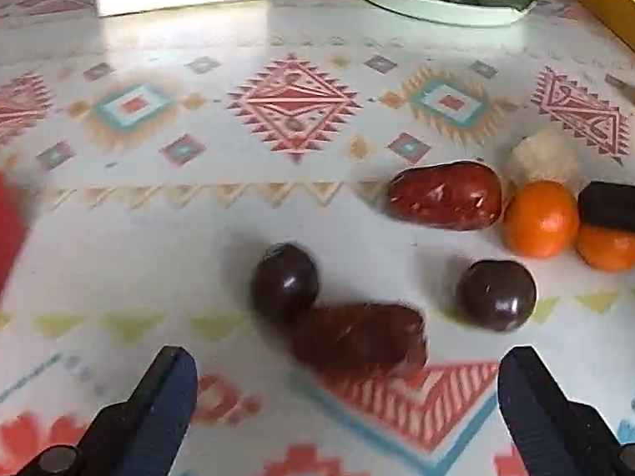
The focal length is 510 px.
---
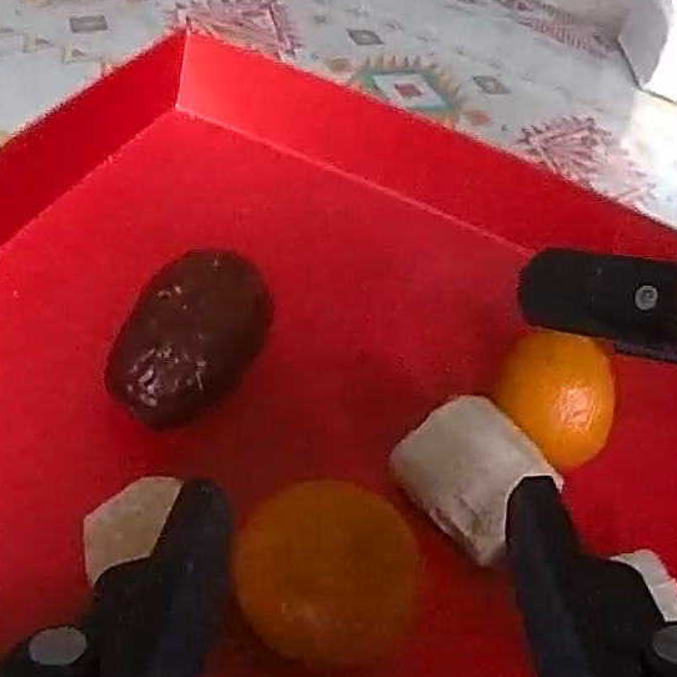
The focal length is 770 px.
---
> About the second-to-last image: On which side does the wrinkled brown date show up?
right
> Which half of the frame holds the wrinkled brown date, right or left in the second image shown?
left
